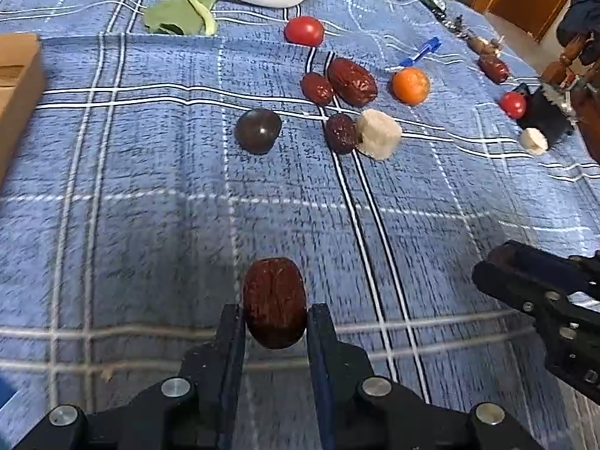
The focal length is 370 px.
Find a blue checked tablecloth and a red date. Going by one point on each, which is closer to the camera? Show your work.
Blue checked tablecloth: at (133, 198), depth ~ 17.5 cm
Red date: at (275, 310), depth ~ 11.6 cm
Comparison: 11.6 < 17.5
Answer: red date
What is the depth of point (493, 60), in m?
0.376
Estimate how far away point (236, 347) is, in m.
0.095
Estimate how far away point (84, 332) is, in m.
0.135
